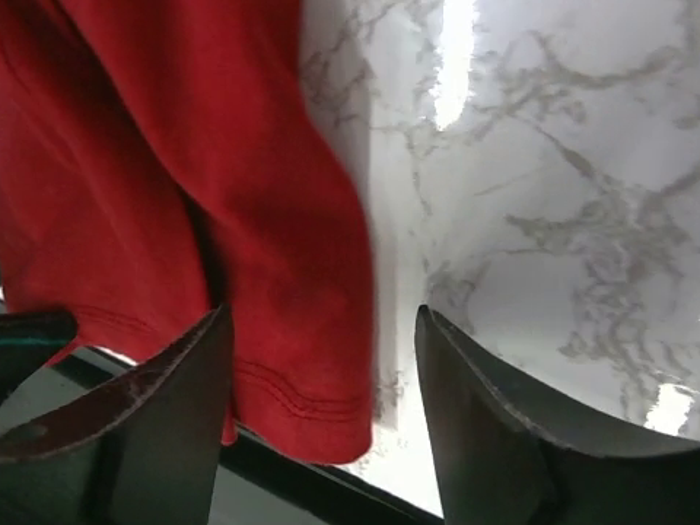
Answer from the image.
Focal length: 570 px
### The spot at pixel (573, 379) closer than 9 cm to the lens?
No.

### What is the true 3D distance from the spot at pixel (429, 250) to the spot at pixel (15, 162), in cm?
14.6

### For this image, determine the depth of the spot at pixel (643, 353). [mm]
125

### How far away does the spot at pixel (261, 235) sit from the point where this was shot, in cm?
13.9

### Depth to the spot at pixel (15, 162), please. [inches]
7.5

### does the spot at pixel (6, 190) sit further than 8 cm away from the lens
Yes.

